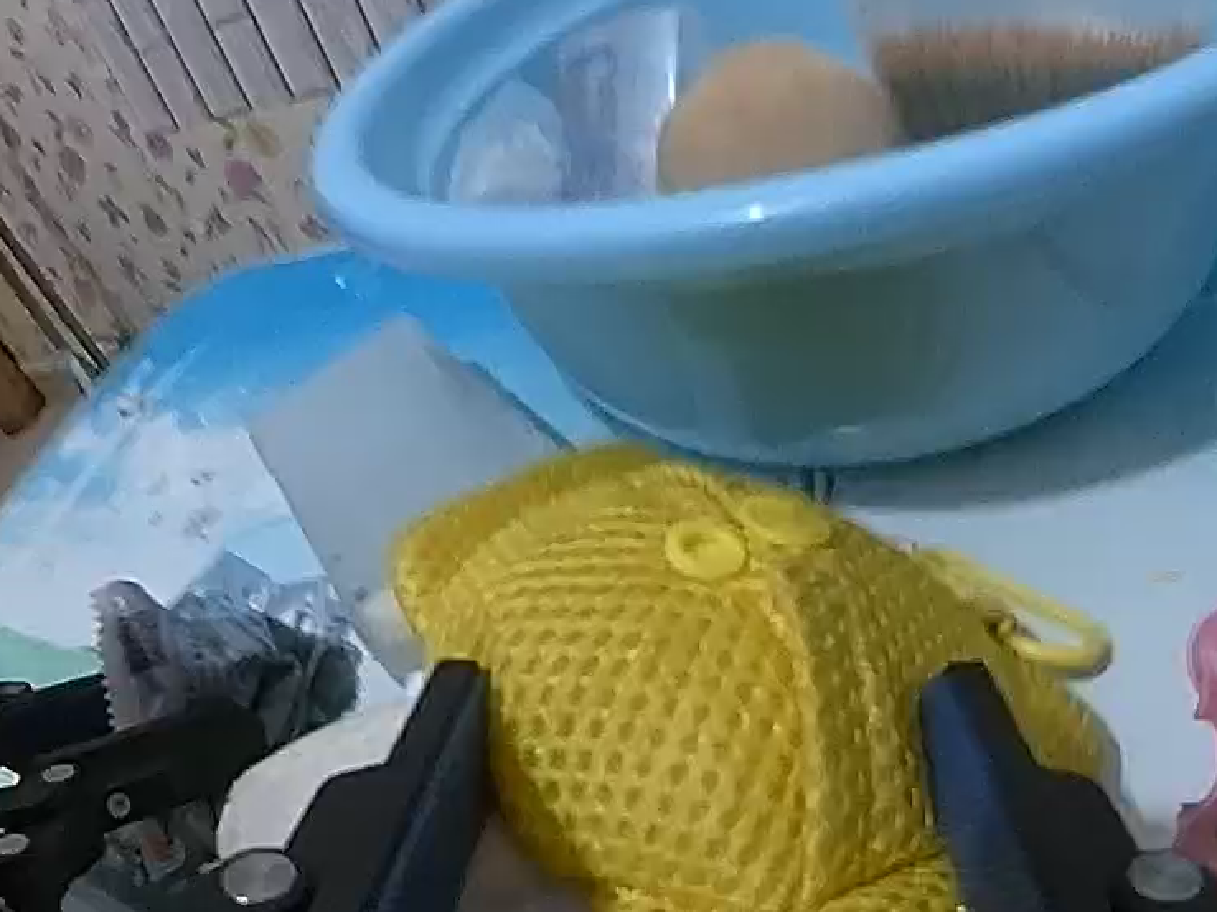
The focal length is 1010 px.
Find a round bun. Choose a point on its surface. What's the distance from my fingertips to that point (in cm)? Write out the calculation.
Where the fingertips would meet: pixel (721, 694), depth ~ 12.9 cm
Round bun: pixel (775, 114), depth ~ 15.6 cm
Forward = object depth - fingertip depth = 15.6 - 12.9 = 2.7 cm
Right of the fingertips ~ 0.9 cm
Down from the fingertips ~ -8.4 cm
Straight-line distance = sqrt(forward**2 + right**2 + down**2) = sqrt(2.7**2 + 0.9**2 + (-8.4)**2) = 8.9 cm
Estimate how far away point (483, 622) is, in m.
0.123
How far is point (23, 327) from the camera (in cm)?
163.8
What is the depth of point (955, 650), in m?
0.127
